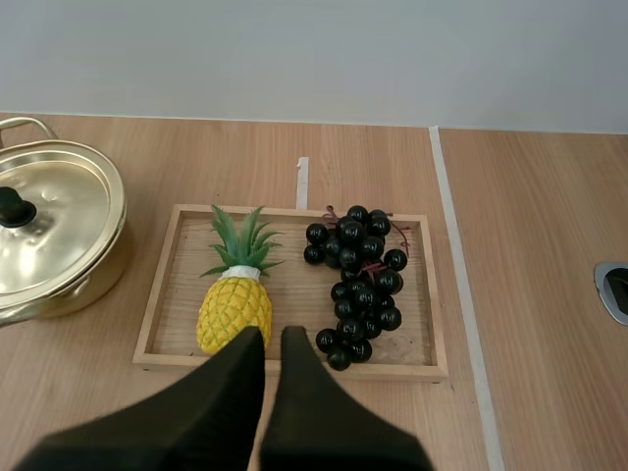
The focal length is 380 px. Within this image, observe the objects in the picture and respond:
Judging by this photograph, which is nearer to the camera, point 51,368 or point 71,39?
point 51,368

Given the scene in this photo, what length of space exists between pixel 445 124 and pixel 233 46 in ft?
0.890

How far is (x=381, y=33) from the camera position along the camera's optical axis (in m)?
0.378

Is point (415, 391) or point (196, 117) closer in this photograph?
point (415, 391)

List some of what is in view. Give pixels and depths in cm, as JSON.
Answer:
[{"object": "grapes", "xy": [360, 285], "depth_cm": 32.2}, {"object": "tray", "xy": [294, 303], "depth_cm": 35.5}, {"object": "pineapple", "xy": [235, 310], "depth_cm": 29.1}]

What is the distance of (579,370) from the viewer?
0.339 metres

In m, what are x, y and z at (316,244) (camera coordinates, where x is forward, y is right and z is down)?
(0.360, -0.002, 0.005)

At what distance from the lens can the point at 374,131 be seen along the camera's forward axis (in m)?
0.478

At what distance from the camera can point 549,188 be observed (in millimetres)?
440

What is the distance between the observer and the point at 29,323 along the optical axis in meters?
0.348

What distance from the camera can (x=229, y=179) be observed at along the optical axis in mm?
436

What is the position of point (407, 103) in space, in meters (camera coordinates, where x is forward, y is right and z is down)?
(0.455, 0.107, -0.163)

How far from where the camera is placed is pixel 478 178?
0.445 m

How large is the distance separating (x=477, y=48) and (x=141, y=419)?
17.52 inches

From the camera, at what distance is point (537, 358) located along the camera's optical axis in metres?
0.343

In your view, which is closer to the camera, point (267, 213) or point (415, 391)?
point (415, 391)

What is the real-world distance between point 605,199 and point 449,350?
27.2cm

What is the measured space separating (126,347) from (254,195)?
0.198 m
